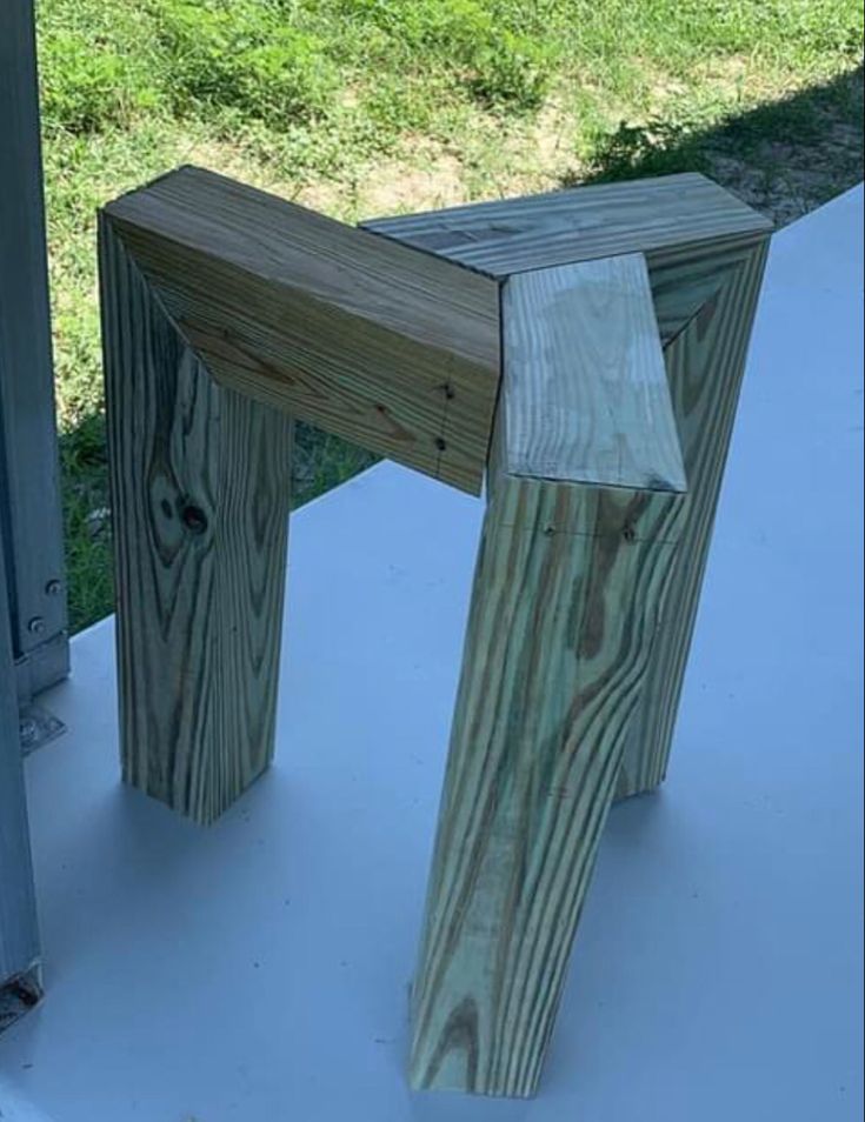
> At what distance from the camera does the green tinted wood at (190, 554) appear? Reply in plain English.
About 1.53 metres from the camera.
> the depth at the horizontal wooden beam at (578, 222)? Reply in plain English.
Roughly 1.48 metres.
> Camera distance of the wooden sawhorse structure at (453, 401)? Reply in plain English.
About 1.34 metres.
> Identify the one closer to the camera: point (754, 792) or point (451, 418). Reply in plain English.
Point (451, 418).
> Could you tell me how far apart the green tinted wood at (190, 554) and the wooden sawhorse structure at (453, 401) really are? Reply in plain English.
It's about 0.27 metres.
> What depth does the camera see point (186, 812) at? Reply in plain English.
I'd say 1.66 metres.
